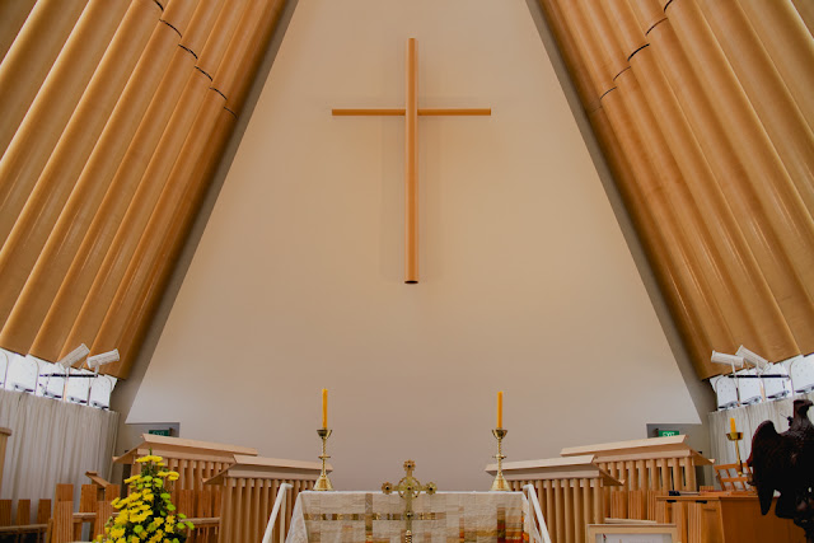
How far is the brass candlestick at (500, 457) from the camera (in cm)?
463.7
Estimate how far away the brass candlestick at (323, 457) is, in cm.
448.8
